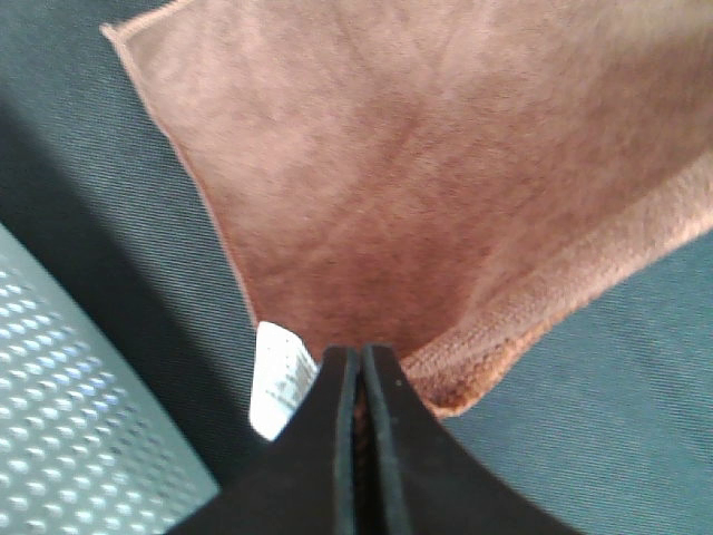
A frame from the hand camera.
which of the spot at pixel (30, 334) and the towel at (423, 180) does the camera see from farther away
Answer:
towel at (423, 180)
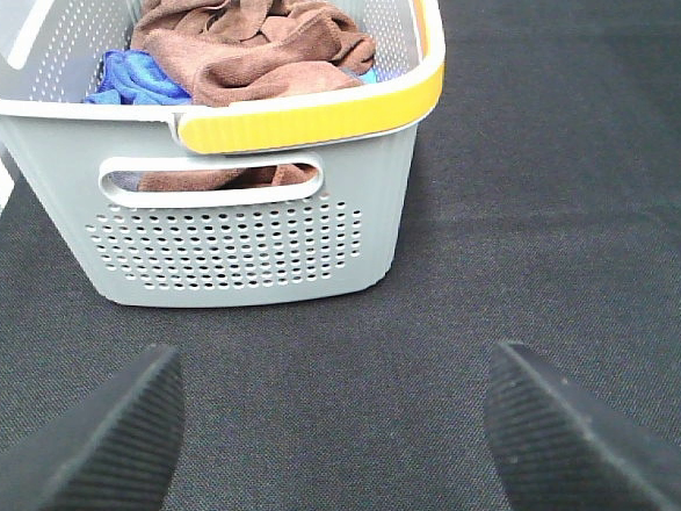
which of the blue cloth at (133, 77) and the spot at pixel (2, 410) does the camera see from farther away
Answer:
blue cloth at (133, 77)
